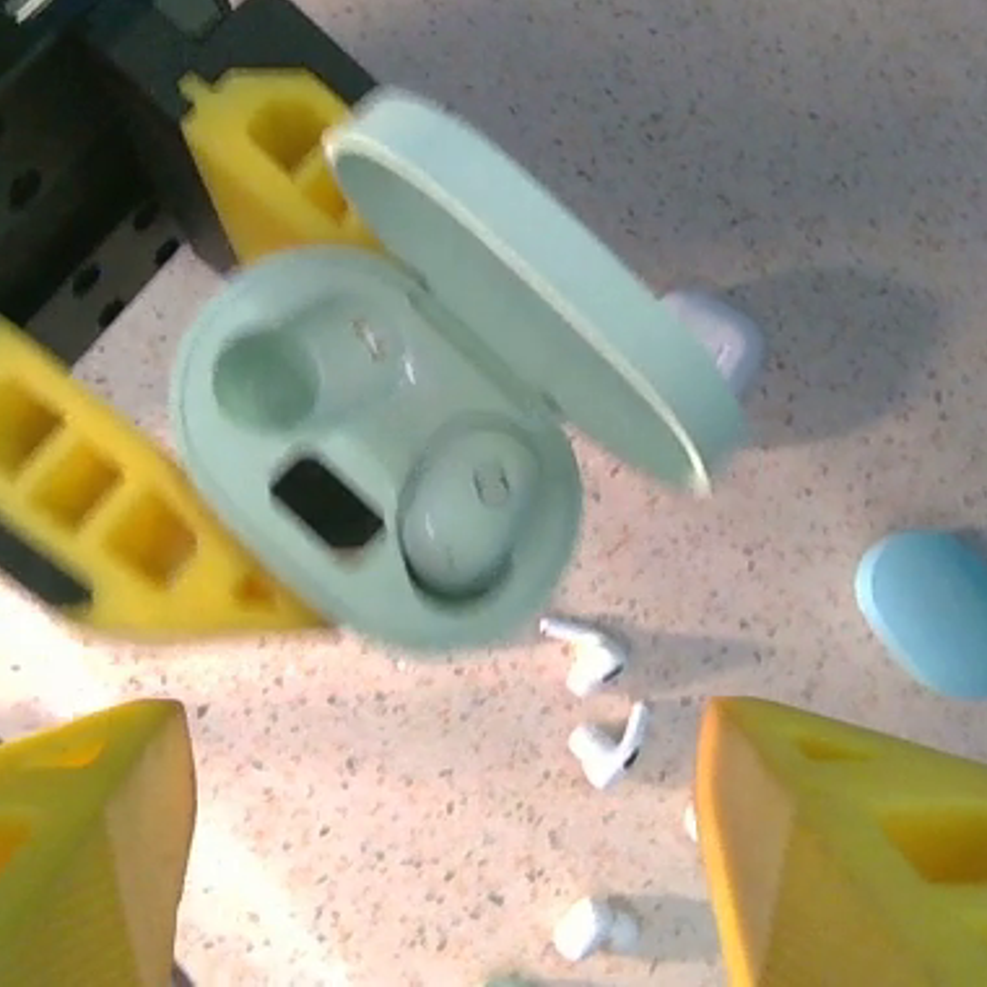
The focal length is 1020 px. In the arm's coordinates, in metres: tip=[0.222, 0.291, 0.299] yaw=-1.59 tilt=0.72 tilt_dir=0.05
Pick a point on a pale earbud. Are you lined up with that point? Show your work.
Pale earbud: at (596, 923)
Spot straight below the gripper: (491, 674)
Error right in the picture ≈ 0.034 m
Error up in the picture ≈ -0.081 m
Picture right, in the arm's axes = (cos(yaw), sin(yaw)) = (cos(-1.59), sin(-1.59)) = (-0.019, -1.000)
Picture up, in the arm's axes = (-sin(yaw), cos(yaw)) = (1.000, -0.019)
Move = error right × picture right + error up × picture up = 0.034 × (-0.019, -1.000) + (-0.081) × (1.000, -0.019) = (-0.082, -0.032) m
Target = tip + move = (0.222, 0.291) + (-0.082, -0.032) = (0.140, 0.259) m
Length of the move = √((-0.082)² + (-0.032)²) = 0.088 m
Lined up (within 0.02 m)? 0.088 ≥ 0.02, so no
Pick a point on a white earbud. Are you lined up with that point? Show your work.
White earbud: at (609, 754)
Spot straight below the gripper: (491, 674)
Error right in the picture ≈ 0.041 m
Error up in the picture ≈ -0.027 m
Picture right, in the arm's axes = (cos(yaw), sin(yaw)) = (cos(-1.59), sin(-1.59)) = (-0.019, -1.000)
Picture up, in the arm's axes = (-sin(yaw), cos(yaw)) = (1.000, -0.019)
Move = error right × picture right + error up × picture up = 0.041 × (-0.019, -1.000) + (-0.027) × (1.000, -0.019) = (-0.028, -0.040) m
Target = tip + move = (0.222, 0.291) + (-0.028, -0.040) = (0.194, 0.251) m
Length of the move = √((-0.028)² + (-0.040)²) = 0.049 m
Lined up (within 0.02 m)? 0.049 ≥ 0.02, so no
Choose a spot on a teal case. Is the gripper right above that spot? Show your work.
Teal case: at (377, 403)
Spot straight below the gripper: (491, 674)
Error right in the picture ≈ -0.010 m
Error up in the picture ≈ 0.040 m
Picture right, in the arm's axes = (cos(yaw), sin(yaw)) = (cos(-1.59), sin(-1.59)) = (-0.019, -1.000)
Picture up, in the arm's axes = (-sin(yaw), cos(yaw)) = (1.000, -0.019)
Move = error right × picture right + error up × picture up = -0.010 × (-0.019, -1.000) + 0.040 × (1.000, -0.019) = (0.040, 0.009) m
Target = tip + move = (0.222, 0.291) + (0.040, 0.009) = (0.262, 0.300) m
Length of the move = √(0.040² + 0.009²) = 0.041 m
Lined up (within 0.02 m)? 0.041 ≥ 0.02, so no
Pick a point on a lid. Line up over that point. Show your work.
Lid: at (497, 248)
Spot straight below the gripper: (491, 674)
Error right in the picture ≈ 0.007 m
Error up in the picture ≈ 0.047 m
Picture right, in the arm's axes = (cos(yaw), sin(yaw)) = (cos(-1.59), sin(-1.59)) = (-0.019, -1.000)
Picture up, in the arm's axes = (-sin(yaw), cos(yaw)) = (1.000, -0.019)
Move = error right × picture right + error up × picture up = 0.007 × (-0.019, -1.000) + 0.047 × (1.000, -0.019) = (0.047, -0.008) m
Target = tip + move = (0.222, 0.291) + (0.047, -0.008) = (0.269, 0.283) m
Length of the move = √(0.047² + (-0.008)²) = 0.048 m
Lined up already (within 0.02 m)? 0.048 ≥ 0.02, so no
